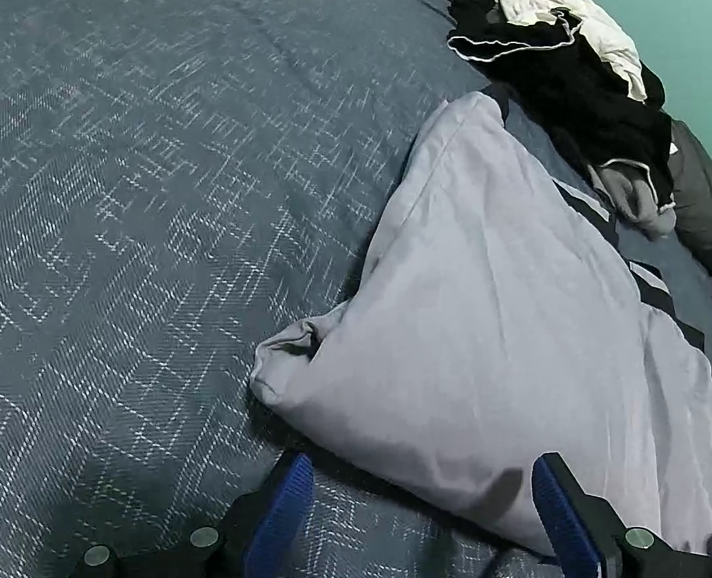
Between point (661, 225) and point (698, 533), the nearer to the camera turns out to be point (698, 533).
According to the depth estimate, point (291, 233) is 16.4 cm from the camera.
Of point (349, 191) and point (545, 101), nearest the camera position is point (349, 191).
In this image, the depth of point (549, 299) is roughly 16.9 cm.
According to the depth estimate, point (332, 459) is 12.8 cm from the camera.
